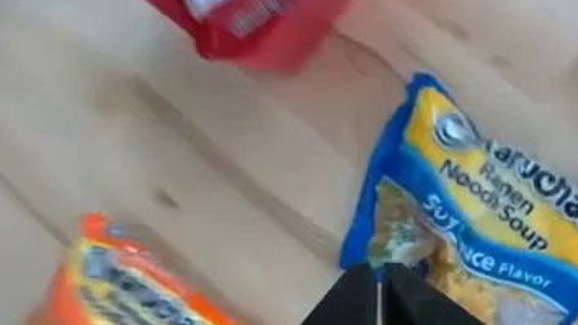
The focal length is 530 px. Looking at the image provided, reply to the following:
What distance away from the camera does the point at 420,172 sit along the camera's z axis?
259 mm

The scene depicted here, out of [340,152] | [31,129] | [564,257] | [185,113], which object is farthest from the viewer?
[31,129]

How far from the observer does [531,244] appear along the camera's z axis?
0.236 metres

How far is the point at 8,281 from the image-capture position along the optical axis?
1.241 feet

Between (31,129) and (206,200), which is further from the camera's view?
(31,129)

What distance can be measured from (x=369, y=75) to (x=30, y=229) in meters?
0.252

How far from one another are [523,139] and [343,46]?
0.115 m

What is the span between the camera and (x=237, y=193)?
328 mm

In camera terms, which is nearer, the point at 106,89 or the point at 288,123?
the point at 288,123

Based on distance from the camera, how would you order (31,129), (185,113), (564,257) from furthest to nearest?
1. (31,129)
2. (185,113)
3. (564,257)

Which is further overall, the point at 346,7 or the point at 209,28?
the point at 346,7

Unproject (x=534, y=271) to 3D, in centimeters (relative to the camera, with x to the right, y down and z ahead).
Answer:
(11.5, 5.1, 23.6)

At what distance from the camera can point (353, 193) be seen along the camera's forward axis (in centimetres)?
30.5

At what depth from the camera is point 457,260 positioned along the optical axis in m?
0.247

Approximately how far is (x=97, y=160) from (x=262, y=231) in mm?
125

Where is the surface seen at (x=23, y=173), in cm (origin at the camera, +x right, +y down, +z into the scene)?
(-18.1, 0.9, 38.2)

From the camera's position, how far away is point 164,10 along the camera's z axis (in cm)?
27.9

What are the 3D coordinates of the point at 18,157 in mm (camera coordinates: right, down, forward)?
(-186, -3, 385)

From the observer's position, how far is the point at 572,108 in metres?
0.269

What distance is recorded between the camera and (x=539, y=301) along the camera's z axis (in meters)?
0.234

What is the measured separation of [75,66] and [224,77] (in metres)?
0.110

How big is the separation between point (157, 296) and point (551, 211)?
215 millimetres

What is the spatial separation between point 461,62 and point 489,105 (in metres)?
0.028
